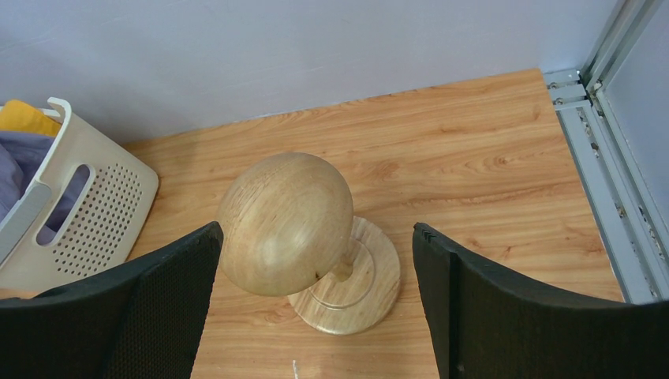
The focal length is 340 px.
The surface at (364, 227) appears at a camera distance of 46 cm.
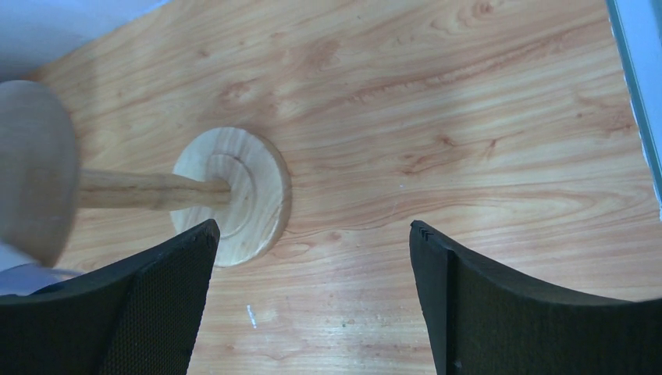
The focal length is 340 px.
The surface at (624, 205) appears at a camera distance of 26 cm.
